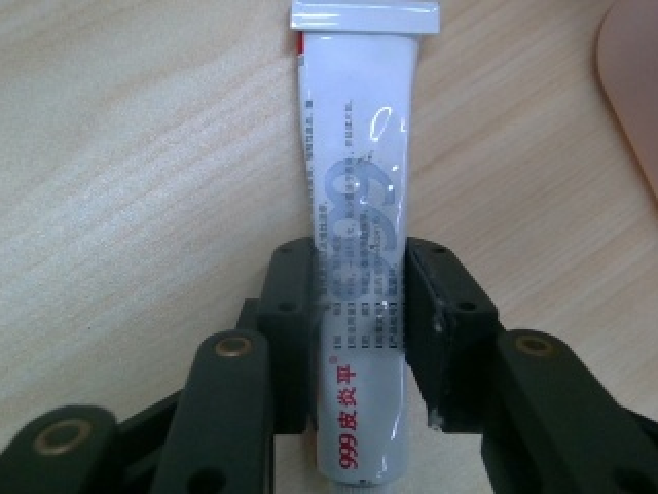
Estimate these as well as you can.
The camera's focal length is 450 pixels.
the point at x=42, y=161 camera depth ... 9.8 centimetres
foreground pick, the white ointment tube near x=364, y=217 vs the point at x=587, y=208 ... The white ointment tube near x=364, y=217
less depth (the point at x=576, y=326 vs the point at x=239, y=285) ... The point at x=239, y=285
